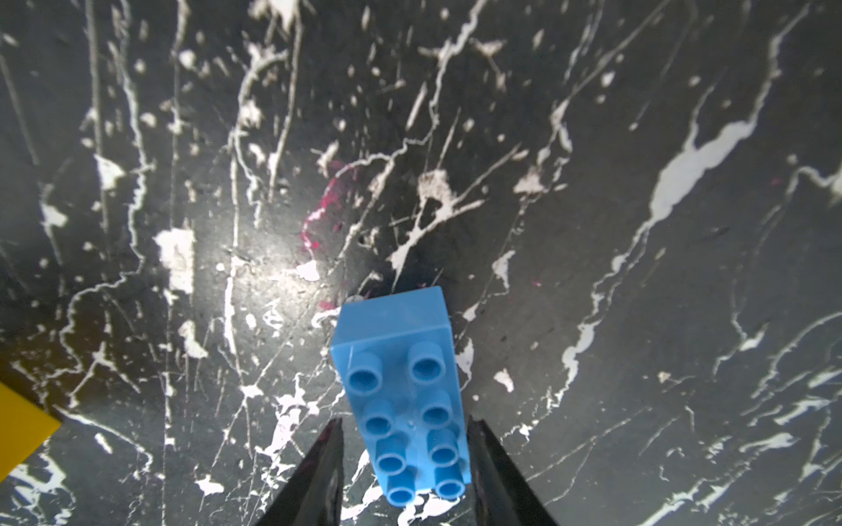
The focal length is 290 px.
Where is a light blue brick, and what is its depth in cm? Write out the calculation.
Position in the image: (393, 355)
Edges: (353, 411), (459, 389)
Size in pixels = √((459 - 353)² + (411 - 389)²) = 108 px
Physical size ≈ 2.8 cm
Distance from the camera = focal length · physical size / size in pixels = 290 · 2.8 / 108 = 7.5 cm
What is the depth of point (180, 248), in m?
0.083
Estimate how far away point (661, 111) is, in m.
0.073
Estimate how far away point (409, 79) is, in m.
0.068
